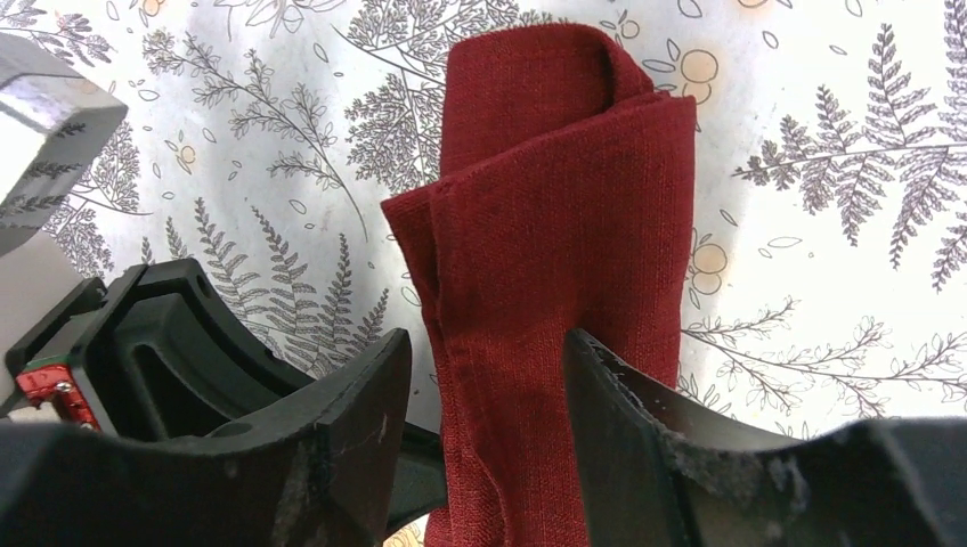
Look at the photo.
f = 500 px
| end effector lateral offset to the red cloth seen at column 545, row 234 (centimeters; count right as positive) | 1.8 |
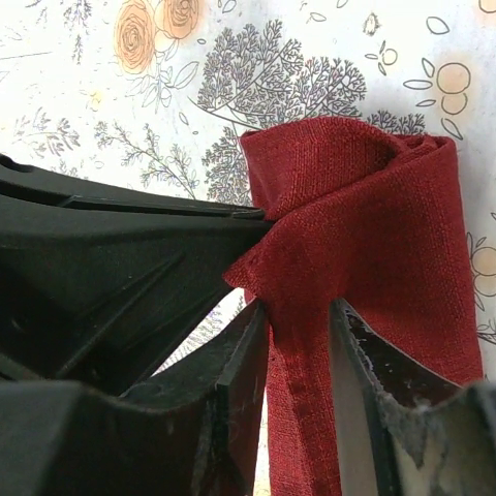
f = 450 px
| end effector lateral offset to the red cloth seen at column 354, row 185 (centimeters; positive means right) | 1.7 |
